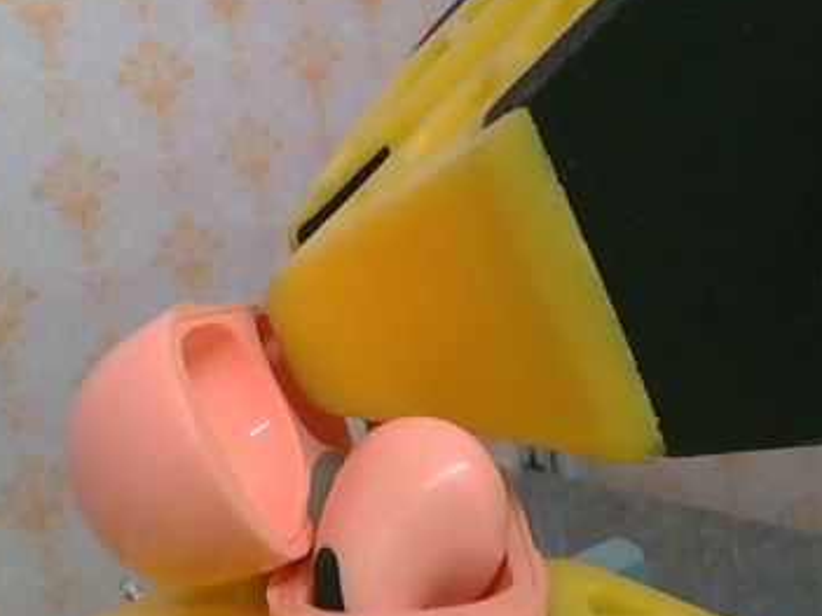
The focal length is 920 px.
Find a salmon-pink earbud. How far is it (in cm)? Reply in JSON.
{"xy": [411, 537], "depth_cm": 6.7}
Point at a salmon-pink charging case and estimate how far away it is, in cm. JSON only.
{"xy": [193, 432], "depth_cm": 6.7}
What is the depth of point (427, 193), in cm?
8.0
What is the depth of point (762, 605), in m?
0.624
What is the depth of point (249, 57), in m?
0.687
